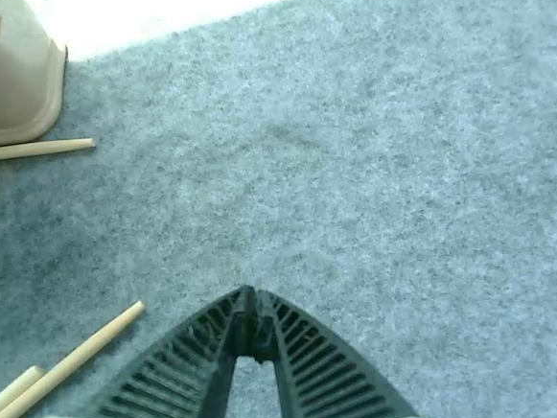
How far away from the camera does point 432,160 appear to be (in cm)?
18.9

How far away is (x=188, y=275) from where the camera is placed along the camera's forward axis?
0.173 meters

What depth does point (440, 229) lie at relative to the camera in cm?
17.5

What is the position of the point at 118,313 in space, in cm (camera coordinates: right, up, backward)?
(-6.2, -4.0, -16.8)

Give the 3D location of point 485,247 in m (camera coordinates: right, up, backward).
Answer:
(0.082, -0.015, -0.171)

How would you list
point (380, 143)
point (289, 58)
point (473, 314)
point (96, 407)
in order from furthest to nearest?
point (289, 58)
point (380, 143)
point (473, 314)
point (96, 407)

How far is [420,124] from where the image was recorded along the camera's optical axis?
0.650 ft

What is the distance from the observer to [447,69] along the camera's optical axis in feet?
0.691

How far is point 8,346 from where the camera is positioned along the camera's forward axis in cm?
16.5

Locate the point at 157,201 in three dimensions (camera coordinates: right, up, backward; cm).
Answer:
(-5.2, 0.3, -18.8)

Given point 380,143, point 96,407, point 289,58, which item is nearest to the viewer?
point 96,407

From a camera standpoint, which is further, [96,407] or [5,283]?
[5,283]

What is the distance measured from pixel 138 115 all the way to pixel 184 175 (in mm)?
42

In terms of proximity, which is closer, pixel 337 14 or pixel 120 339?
pixel 120 339

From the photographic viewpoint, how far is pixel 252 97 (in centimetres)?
21.0

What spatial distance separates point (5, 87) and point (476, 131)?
206 mm

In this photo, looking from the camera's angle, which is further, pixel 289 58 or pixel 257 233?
pixel 289 58

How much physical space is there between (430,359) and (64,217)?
0.520 ft

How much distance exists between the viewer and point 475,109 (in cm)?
19.9

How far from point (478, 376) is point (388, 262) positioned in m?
0.050

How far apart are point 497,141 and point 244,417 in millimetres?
155

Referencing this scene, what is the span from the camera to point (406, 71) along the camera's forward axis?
21.2cm

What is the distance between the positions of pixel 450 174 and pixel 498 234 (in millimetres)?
31
